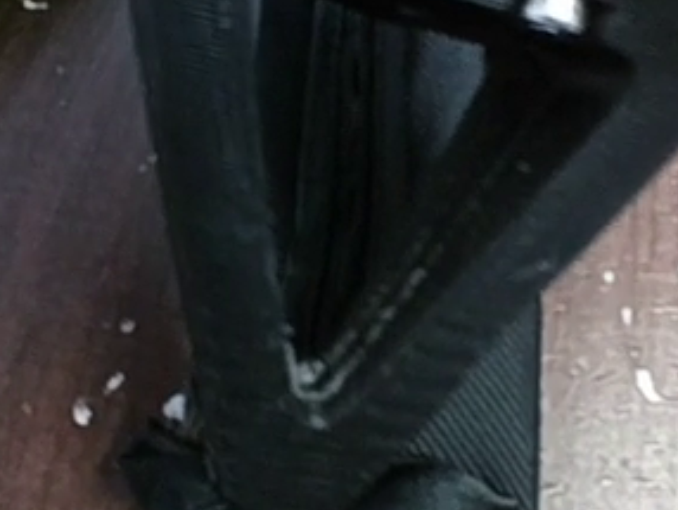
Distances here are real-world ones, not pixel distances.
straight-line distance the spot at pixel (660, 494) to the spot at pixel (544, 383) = 2.6cm
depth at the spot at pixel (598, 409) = 12.2cm
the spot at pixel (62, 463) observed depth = 11.5cm
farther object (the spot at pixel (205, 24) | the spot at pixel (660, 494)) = the spot at pixel (660, 494)
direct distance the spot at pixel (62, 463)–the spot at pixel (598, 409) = 8.4cm
